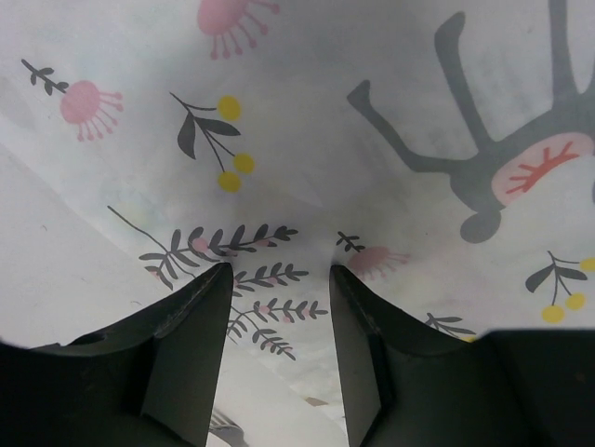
distance, fingertips to the silver fork (cm): 17.5
